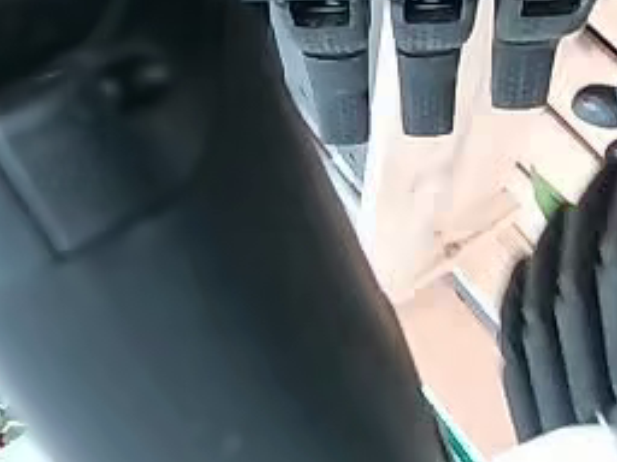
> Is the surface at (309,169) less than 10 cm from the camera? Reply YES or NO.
YES
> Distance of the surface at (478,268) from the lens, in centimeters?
48.4 cm
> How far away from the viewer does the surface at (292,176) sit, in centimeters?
6.0 cm
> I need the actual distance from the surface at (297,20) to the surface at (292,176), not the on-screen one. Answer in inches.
3.4 in
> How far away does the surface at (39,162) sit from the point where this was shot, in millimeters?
50 mm
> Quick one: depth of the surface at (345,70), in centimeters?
15.6 cm
